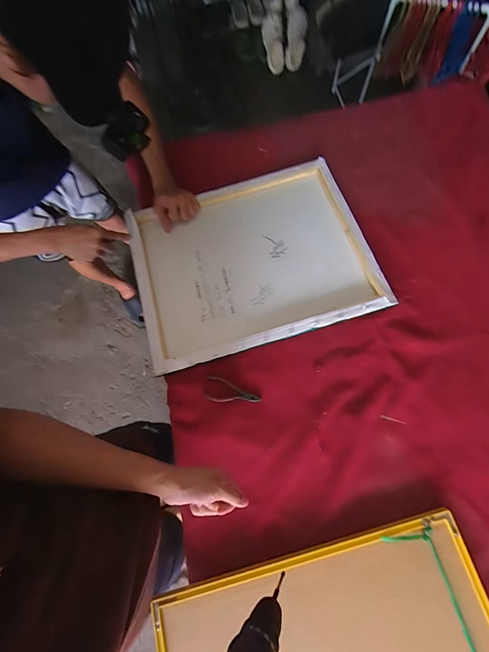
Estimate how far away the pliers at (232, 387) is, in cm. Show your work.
Edges: (206, 397), (260, 397)
Actual size parallel to the image plane ≈ 10.5 cm
Size in the image = 260 - 206 = 54 px
Focal length ≈ 300 px
Distance = focal length · actual size / size in the image = 300 · 10.5 / 54 = 58.3 cm
